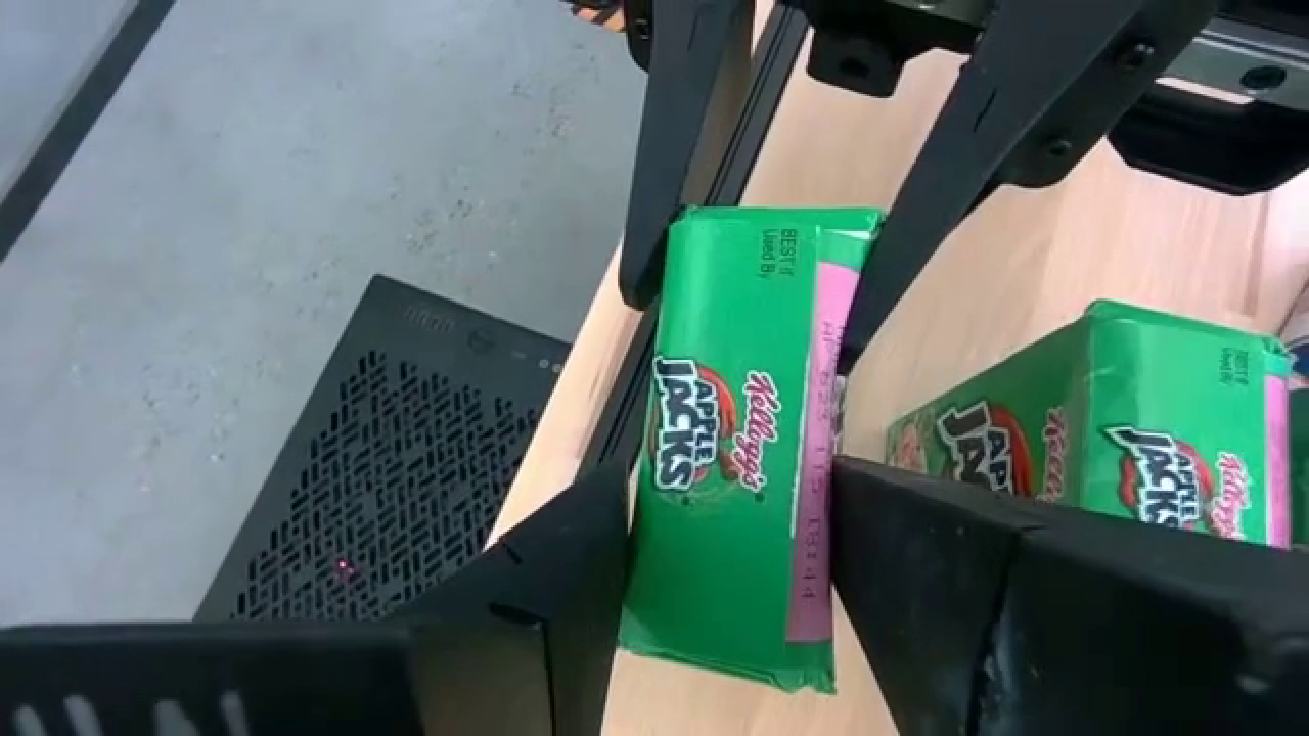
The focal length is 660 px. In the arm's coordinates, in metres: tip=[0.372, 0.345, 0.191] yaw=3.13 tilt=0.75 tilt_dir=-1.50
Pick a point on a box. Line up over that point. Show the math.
Box: at (739, 442)
Spot straight below the gripper: (720, 489)
Gap right in the picture ~ 0.003 m
Gap up in the picture ~ 0.003 m
Picture right, in the arm's axes = (cos(yaw), sin(yaw)) = (cos(3.13), sin(3.13)) = (-1.000, 0.012)
Picture up, in the arm's axes = (-sin(yaw), cos(yaw)) = (-0.012, -1.000)
Move = gap right * picture right + gap up * picture up = 0.003 * (-1.000, 0.012) + 0.003 * (-0.012, -1.000) = (-0.003, -0.003) m
Goal = tip + move = (0.372, 0.345) + (-0.003, -0.003) = (0.369, 0.342) m
Length of the move = sqrt((-0.003)**2 + (-0.003)**2) = 0.004 m
Already lined up (within 0.02 m)? 0.004 < 0.02, so yes
